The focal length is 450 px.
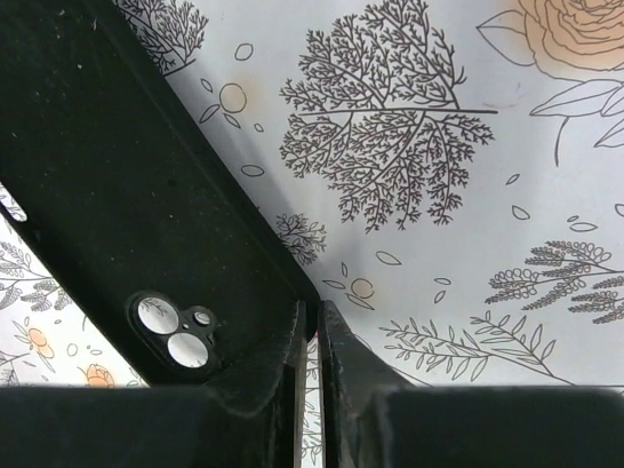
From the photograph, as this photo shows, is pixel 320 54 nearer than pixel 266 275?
Yes

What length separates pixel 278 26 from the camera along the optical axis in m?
0.126

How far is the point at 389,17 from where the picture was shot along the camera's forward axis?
0.116m

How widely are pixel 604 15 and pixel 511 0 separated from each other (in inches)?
0.80

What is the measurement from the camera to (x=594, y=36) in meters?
0.103

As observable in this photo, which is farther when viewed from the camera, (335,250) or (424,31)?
(335,250)

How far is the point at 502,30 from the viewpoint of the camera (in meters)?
0.109

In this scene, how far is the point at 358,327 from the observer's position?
152 mm

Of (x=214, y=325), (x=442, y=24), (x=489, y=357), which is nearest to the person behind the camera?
(x=442, y=24)

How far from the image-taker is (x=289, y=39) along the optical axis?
126mm

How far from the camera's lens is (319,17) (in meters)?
0.122

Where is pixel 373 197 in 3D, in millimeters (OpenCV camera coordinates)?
(18, -11, 134)

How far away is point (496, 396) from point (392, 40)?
0.106 m

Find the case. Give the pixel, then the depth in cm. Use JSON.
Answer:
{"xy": [94, 171], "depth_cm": 15.0}

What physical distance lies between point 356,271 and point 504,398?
11.2 cm

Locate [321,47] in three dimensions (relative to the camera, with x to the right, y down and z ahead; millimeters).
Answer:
(3, -51, 124)

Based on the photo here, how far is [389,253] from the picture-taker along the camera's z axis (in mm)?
139

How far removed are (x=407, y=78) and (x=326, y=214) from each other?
4.6 centimetres
